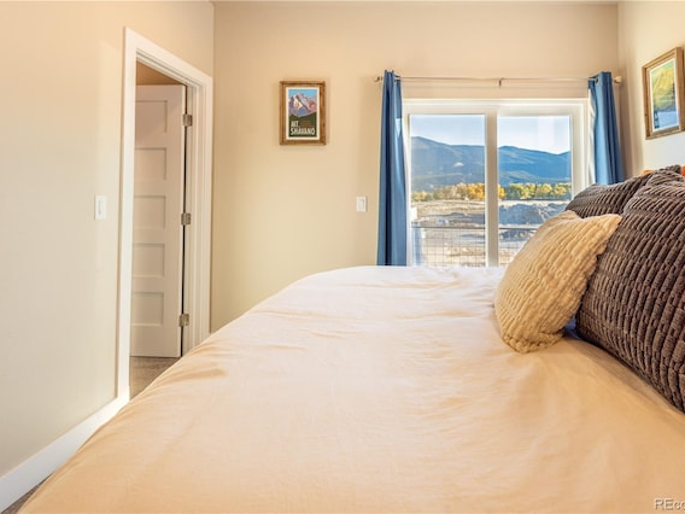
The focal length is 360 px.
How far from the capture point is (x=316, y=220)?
286 cm

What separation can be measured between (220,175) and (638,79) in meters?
3.19

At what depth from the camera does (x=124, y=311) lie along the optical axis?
80.5 inches

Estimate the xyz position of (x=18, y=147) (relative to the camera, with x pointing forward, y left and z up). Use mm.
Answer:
(1442, 1287, 434)

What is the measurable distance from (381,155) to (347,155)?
0.29 m

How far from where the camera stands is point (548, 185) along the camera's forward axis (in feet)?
9.47

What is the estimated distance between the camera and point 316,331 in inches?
36.4

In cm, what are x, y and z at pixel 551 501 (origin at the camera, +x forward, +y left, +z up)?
(38, -23, -26)

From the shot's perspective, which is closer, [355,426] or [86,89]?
[355,426]

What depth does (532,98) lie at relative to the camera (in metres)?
2.75

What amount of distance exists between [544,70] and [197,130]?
107 inches

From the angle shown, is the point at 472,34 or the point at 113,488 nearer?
the point at 113,488

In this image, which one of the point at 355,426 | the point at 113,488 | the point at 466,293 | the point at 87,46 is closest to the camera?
the point at 113,488

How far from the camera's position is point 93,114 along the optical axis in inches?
71.2

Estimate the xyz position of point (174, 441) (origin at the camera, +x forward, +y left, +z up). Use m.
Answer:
(0.47, 0.22, -0.24)

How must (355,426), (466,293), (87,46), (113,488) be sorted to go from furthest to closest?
(87,46) > (466,293) > (355,426) > (113,488)

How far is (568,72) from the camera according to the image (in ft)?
9.00

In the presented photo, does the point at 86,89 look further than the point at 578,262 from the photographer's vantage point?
Yes

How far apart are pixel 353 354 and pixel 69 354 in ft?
5.35

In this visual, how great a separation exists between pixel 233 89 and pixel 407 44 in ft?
4.64

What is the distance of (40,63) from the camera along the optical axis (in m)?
1.53

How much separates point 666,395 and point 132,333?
316 cm

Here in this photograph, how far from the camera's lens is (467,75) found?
277cm
